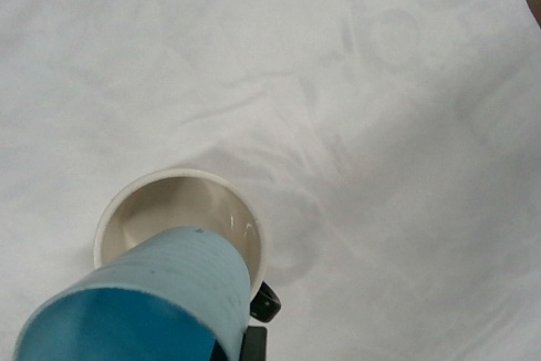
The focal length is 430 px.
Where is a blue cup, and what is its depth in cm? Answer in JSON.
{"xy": [144, 320], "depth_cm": 20.1}
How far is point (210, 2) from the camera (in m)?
0.306
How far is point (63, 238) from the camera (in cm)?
30.3
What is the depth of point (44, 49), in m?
0.290
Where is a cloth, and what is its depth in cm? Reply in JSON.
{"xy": [377, 88], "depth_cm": 33.3}
